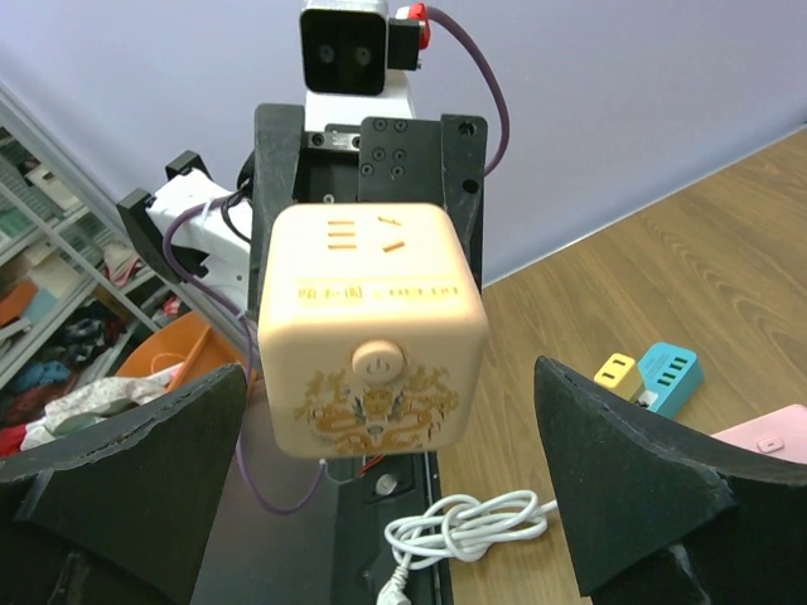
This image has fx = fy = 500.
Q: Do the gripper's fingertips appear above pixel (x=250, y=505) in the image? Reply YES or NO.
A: YES.
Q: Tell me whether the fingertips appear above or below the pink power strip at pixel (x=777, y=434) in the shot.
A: In the shot, the fingertips are above the pink power strip at pixel (x=777, y=434).
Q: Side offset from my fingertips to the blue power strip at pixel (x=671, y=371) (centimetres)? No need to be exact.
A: From here, 27 cm right.
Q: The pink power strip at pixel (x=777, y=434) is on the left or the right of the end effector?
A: Right.
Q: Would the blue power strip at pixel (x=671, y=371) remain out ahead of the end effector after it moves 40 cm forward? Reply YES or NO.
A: NO.
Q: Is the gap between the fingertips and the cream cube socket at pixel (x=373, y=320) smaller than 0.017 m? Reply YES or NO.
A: NO.
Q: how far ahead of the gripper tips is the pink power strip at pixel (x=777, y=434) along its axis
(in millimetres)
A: 93 mm along the approach axis.
